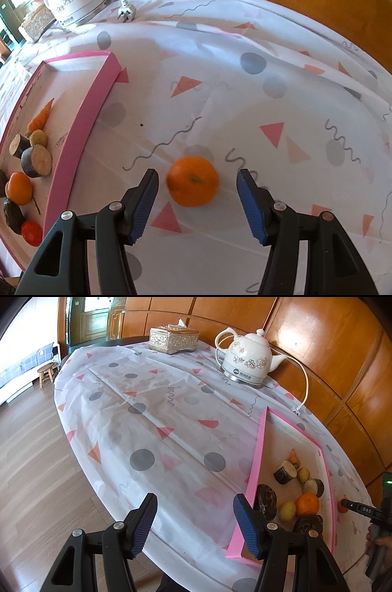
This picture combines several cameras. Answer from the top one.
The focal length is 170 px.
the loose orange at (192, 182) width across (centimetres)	3.8
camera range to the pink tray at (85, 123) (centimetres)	15.1
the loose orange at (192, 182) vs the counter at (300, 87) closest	loose orange
